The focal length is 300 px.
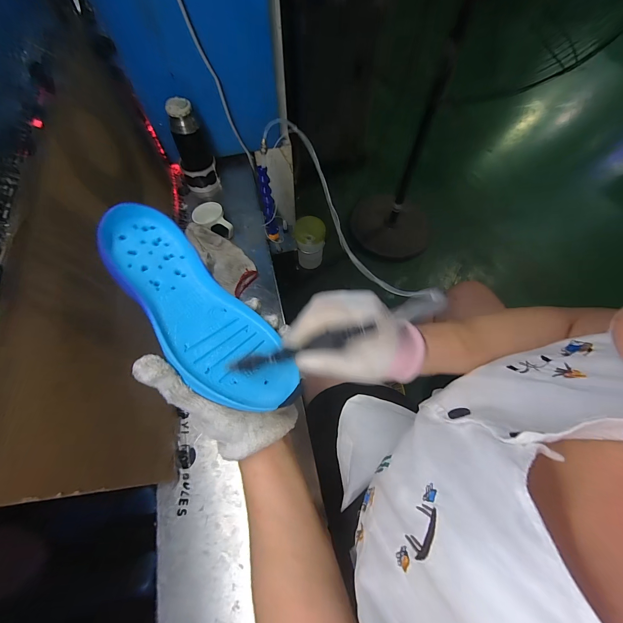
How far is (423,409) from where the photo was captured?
0.29m

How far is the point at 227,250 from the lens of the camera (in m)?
0.62

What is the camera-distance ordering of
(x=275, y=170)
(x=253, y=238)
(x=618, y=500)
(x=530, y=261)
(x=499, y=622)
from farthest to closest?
(x=530, y=261) > (x=275, y=170) > (x=253, y=238) > (x=618, y=500) > (x=499, y=622)

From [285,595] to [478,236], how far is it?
1.94m

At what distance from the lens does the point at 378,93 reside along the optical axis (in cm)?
129.8

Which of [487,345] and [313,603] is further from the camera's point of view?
[487,345]

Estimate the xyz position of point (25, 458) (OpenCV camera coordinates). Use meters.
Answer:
(-0.229, 0.116, 0.242)

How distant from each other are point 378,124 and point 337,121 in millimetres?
214

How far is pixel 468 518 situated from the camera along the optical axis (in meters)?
0.17

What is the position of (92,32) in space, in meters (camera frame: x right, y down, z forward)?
(-0.356, -0.455, 0.459)

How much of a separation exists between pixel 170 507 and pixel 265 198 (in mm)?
536

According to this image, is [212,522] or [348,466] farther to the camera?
[212,522]

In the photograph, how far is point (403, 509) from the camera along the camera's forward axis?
0.21 metres

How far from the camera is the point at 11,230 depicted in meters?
0.26

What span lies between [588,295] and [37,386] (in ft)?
7.72

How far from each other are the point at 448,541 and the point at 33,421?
1.067 feet

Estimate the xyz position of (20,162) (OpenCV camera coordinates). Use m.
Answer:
(-0.283, -0.146, 0.280)

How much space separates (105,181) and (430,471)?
53.7 cm

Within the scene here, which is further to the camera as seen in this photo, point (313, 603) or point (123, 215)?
point (123, 215)

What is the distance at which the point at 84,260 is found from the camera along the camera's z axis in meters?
0.35

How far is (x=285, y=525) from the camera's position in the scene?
0.877 feet

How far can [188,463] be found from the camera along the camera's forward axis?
463 mm

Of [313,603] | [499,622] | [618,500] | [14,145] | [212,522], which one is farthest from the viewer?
[212,522]
